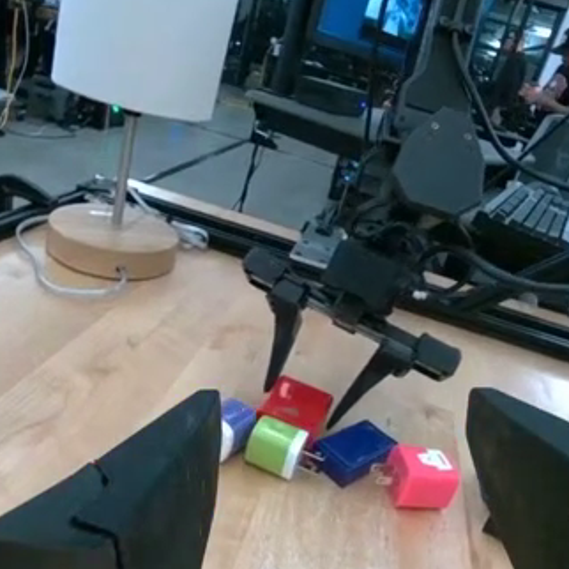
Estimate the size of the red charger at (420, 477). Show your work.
Physical size ≈ 4.8 cm
Endpoints: (387, 477), (460, 477)
Apparent size = 460 - 387 = 73 px
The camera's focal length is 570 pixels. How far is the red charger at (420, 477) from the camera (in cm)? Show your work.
Distance from the camera = focal length * physical size / apparent size = 570 * 4.8 / 73 = 37.5 cm
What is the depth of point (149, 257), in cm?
59.5
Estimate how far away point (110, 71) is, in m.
0.499
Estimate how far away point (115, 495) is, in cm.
6.7
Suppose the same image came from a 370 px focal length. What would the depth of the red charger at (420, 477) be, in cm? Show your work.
Distance from the camera = focal length * physical size / apparent size = 370 * 4.8 / 73 = 24.3 cm
